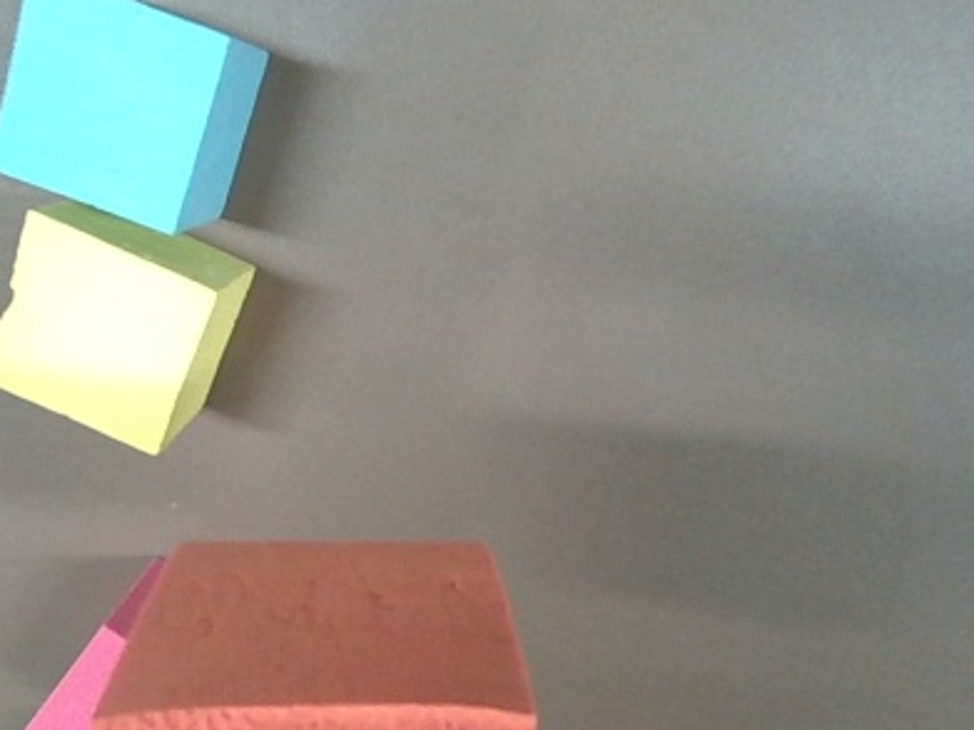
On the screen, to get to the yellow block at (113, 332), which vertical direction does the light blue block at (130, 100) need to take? down
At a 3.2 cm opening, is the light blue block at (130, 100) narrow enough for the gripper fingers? no
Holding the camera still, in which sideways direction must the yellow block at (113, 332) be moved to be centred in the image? right
